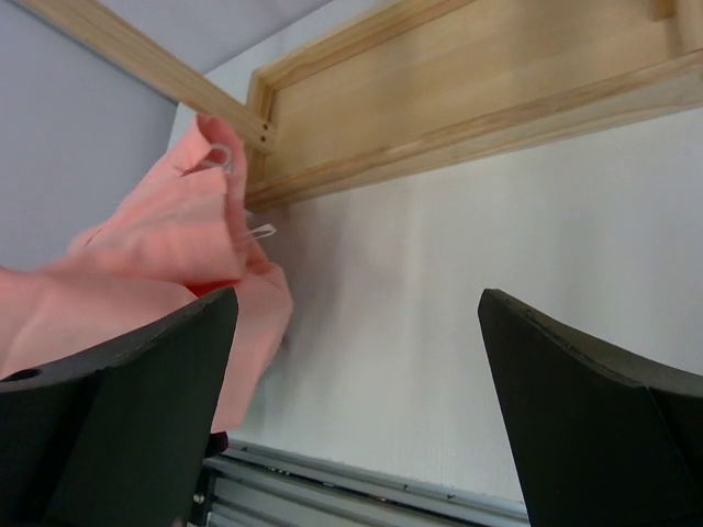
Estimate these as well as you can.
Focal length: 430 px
<question>Report the depth value at point [88, 222]. Answer in cm.</question>
<answer>82.5 cm.</answer>
<question>What distance is point [42, 153] from the camera at, in cm?</question>
<answer>77.6 cm.</answer>
<question>So how far is point [339, 92] from point [535, 261], in cm?</question>
<answer>40.5 cm.</answer>
<question>I'd like to know the distance between point [269, 138] and point [263, 474]. Answer in cm.</question>
<answer>49.5 cm.</answer>
